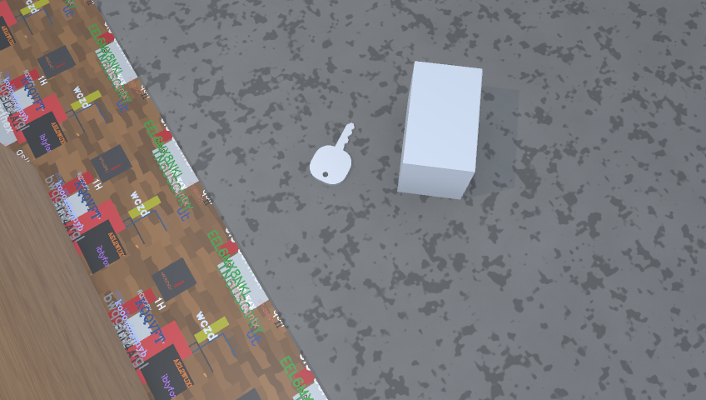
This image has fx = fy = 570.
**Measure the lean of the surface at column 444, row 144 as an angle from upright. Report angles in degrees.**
90

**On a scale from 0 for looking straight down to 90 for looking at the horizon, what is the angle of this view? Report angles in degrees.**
19

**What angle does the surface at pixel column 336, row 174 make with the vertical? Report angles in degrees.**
90

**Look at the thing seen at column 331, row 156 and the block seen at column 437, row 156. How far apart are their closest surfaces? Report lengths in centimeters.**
3.4

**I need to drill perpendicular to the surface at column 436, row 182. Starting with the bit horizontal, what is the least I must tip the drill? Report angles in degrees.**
0

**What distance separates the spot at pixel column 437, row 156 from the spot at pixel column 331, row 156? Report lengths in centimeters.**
8.6

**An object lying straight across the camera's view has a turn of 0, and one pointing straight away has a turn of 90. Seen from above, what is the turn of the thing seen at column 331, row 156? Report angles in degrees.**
64

